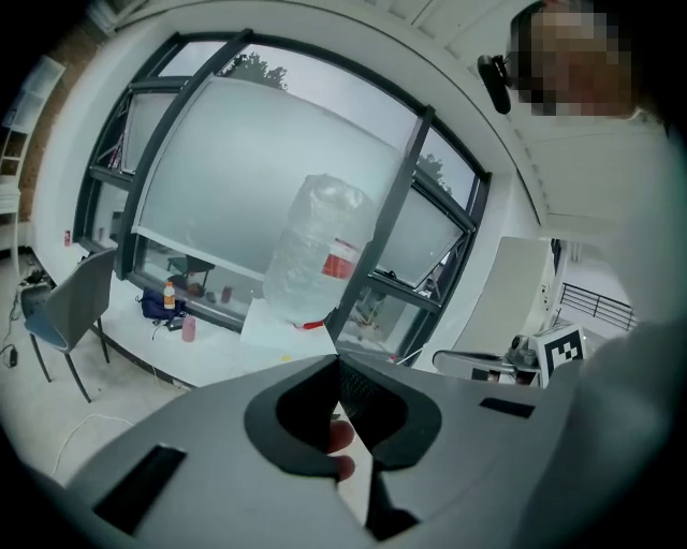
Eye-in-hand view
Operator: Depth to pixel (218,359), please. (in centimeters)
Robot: 68.1 cm.
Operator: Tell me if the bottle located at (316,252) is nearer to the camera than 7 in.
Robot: No.
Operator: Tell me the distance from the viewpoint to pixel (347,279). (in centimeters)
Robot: 49.7 cm.
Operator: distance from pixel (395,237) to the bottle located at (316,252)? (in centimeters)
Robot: 96.7 cm.
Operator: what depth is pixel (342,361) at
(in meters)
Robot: 0.096 m.
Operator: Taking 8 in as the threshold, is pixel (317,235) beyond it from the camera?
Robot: Yes.
